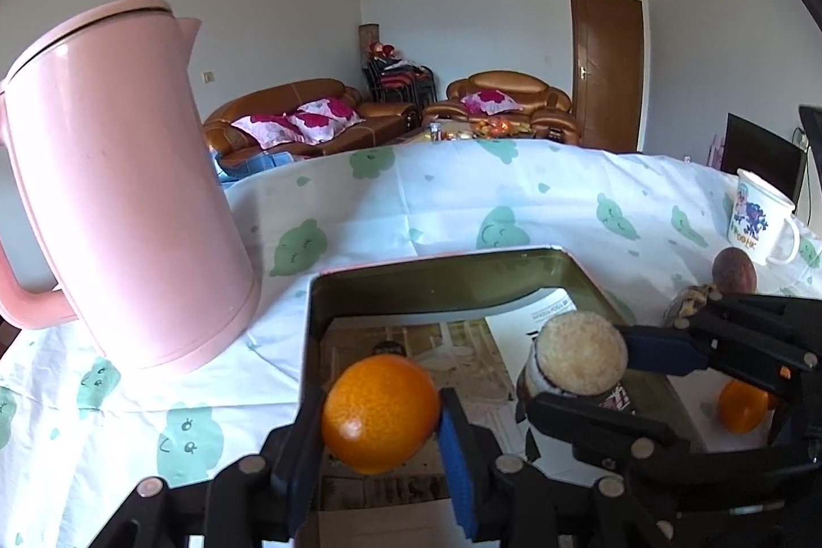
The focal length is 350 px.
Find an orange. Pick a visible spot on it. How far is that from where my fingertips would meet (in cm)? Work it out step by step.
Where the fingertips would meet: pixel (379, 401), depth ≈ 13.1 cm
Orange: pixel (382, 408), depth ≈ 9.7 cm
Forward = object depth - fingertip depth = 9.7 - 13.1 = -3.4 cm
Right of the fingertips ≈ 0.1 cm
Down from the fingertips ≈ -0.7 cm
Straight-line distance = √(forward² + right² + down²) = √((-3.4)² + 0.1² + (-0.7)²) = 3.5 cm
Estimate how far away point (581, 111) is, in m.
3.053
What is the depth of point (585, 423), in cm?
9.3
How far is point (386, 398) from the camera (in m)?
0.098
